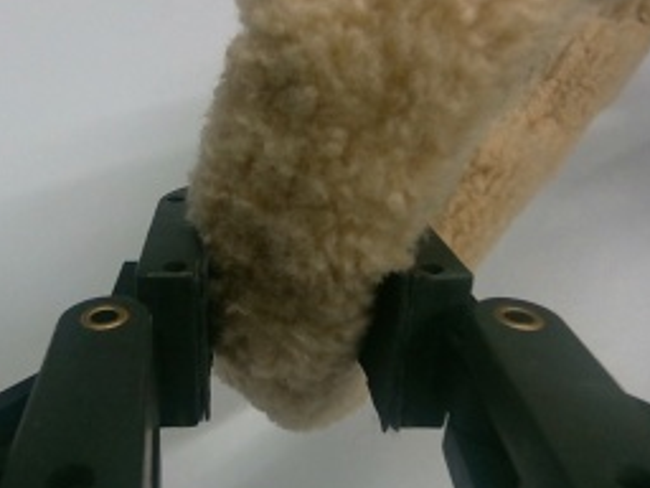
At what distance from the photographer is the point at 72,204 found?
0.643 ft

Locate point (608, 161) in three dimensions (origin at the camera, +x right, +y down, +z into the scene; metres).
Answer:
(0.164, -0.048, 0.350)

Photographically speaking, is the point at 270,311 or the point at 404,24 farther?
the point at 270,311

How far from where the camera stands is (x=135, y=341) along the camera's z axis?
0.071m

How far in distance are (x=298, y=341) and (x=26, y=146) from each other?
16.2 centimetres

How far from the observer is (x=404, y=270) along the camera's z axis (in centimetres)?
9.2

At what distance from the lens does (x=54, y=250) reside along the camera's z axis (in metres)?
0.183

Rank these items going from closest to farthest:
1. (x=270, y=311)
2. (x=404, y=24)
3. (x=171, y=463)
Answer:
(x=404, y=24) → (x=270, y=311) → (x=171, y=463)

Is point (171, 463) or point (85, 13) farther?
point (85, 13)

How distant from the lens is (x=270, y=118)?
0.086m

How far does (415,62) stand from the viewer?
80mm

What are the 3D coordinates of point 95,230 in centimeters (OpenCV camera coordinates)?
(-8.5, -0.5, 19.4)

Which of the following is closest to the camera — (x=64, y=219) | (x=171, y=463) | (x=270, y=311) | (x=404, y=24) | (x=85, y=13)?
(x=404, y=24)

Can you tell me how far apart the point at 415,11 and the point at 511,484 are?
0.207ft

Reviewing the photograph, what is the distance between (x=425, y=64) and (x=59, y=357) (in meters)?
0.063

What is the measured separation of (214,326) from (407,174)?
47mm

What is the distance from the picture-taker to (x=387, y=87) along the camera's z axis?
8.1cm

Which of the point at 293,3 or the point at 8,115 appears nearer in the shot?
the point at 293,3

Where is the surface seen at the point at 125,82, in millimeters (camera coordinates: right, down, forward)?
(-91, -74, 242)

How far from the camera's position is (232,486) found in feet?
0.530

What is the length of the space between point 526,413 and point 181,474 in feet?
0.403

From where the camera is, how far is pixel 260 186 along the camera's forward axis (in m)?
0.090

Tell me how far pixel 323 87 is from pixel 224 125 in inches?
0.72
